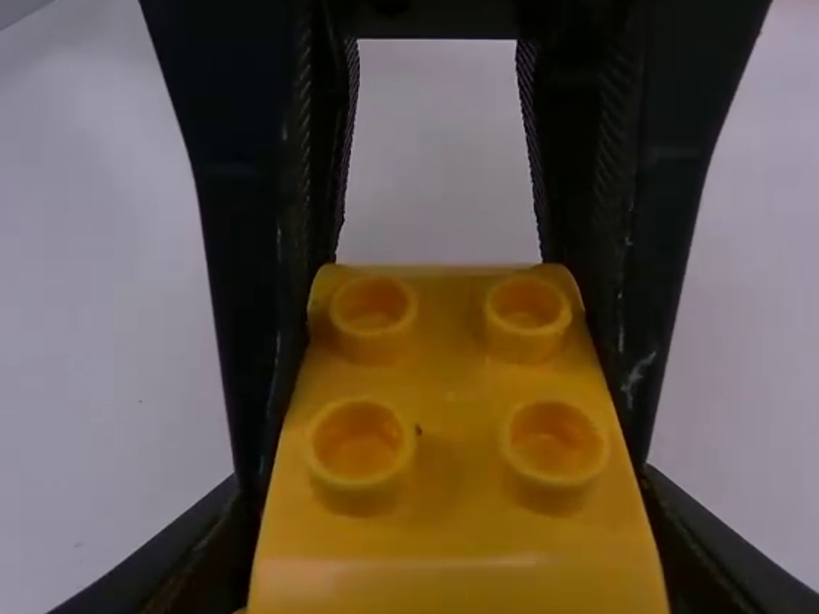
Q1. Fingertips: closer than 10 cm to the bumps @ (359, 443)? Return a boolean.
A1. True

